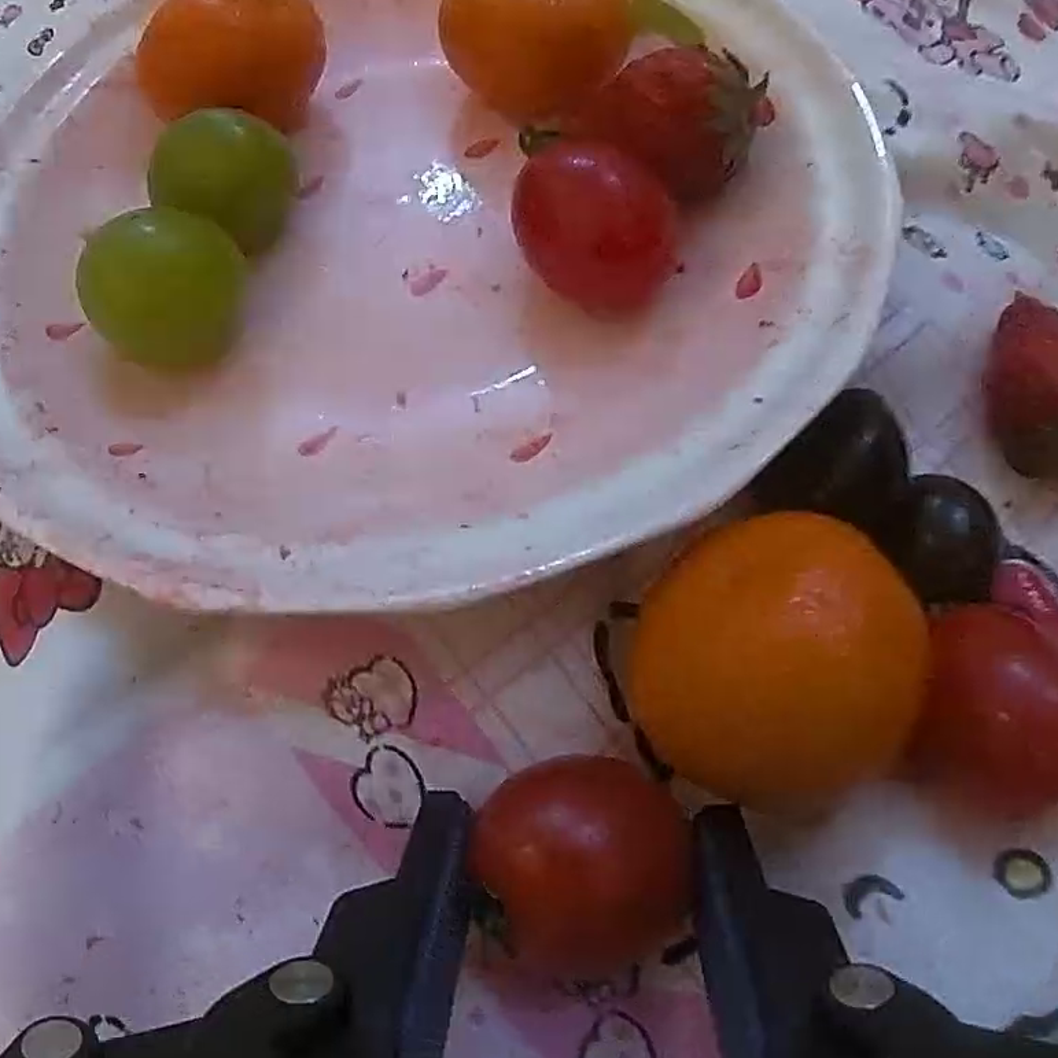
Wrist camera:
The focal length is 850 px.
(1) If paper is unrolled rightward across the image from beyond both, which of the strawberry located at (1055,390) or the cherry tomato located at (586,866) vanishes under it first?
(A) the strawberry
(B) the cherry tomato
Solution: B
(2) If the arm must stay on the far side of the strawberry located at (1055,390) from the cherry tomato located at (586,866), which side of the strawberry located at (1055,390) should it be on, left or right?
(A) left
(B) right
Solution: B
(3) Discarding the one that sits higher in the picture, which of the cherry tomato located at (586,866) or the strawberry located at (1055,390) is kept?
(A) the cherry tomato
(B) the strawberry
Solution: A
